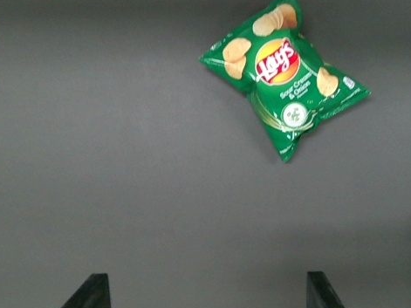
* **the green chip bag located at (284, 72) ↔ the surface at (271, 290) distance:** 36cm
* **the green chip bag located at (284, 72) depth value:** 47cm
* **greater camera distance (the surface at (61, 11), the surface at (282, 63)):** The surface at (61, 11)
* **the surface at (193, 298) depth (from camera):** 57cm
